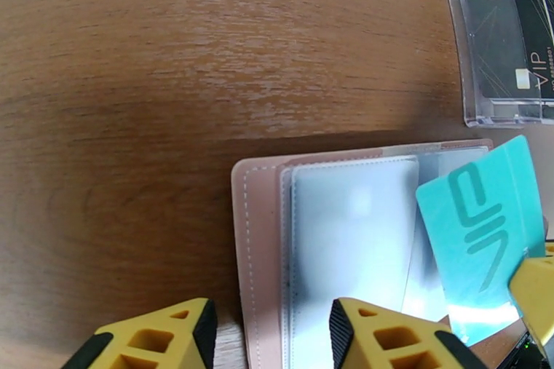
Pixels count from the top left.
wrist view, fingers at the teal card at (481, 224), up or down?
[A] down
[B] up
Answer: B
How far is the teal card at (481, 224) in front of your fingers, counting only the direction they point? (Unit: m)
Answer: 0.013 metres.
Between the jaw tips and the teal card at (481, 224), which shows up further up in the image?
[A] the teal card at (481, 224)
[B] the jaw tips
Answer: A
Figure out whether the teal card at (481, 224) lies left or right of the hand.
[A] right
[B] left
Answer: A
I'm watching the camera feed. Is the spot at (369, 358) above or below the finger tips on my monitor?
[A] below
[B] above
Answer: A
